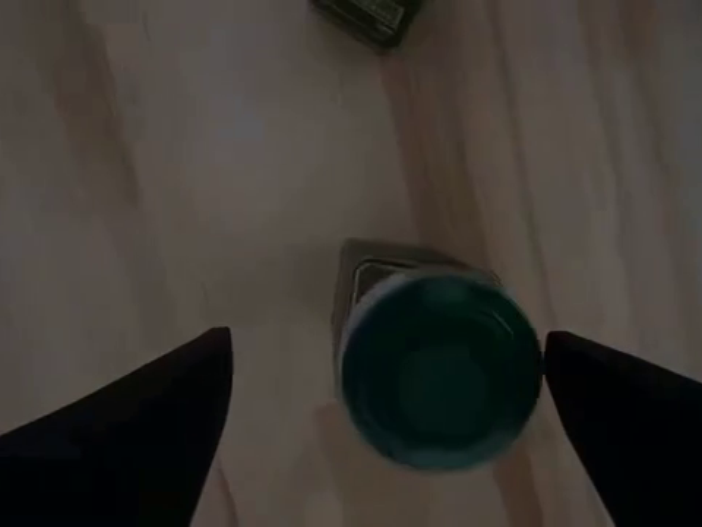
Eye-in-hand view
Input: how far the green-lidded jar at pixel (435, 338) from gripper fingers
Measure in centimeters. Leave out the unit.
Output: 1.1
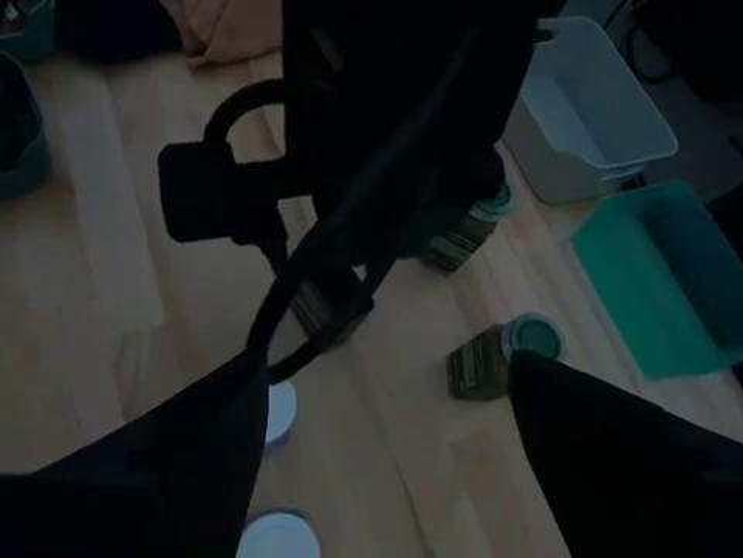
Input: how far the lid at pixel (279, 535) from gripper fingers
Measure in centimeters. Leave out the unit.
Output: 19.7
